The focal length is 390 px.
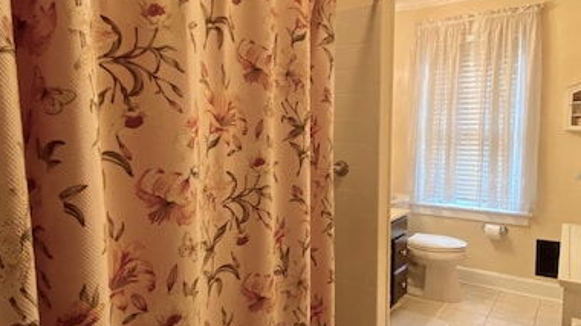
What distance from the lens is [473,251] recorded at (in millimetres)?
3138

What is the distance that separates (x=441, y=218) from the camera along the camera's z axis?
3267 millimetres

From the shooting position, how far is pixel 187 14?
0.78m

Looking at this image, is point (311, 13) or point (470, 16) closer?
point (311, 13)

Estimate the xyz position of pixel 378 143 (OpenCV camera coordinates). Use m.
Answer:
(0.38, -0.08, 1.58)

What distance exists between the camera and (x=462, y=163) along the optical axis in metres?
3.12

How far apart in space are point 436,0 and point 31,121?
10.9ft

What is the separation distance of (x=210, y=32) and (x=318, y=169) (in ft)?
1.74

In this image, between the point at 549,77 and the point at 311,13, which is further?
the point at 549,77

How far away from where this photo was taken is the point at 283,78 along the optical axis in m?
1.10

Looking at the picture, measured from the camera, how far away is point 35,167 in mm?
638

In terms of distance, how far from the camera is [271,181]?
1017 millimetres

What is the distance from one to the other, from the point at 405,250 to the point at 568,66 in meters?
1.83

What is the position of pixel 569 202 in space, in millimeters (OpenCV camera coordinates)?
(2133, 302, 2701)

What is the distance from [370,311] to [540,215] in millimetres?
2036

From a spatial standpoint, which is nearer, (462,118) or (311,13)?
(311,13)

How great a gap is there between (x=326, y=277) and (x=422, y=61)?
2603 mm

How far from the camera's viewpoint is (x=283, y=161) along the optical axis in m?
1.09

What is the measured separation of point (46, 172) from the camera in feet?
2.07

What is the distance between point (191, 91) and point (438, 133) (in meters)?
2.85

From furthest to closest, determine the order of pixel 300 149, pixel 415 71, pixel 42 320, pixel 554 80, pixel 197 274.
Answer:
pixel 415 71, pixel 554 80, pixel 300 149, pixel 197 274, pixel 42 320

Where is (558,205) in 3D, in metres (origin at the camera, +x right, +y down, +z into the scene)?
(2.08, 0.33, 2.75)

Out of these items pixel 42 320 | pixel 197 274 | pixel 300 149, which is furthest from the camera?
pixel 300 149
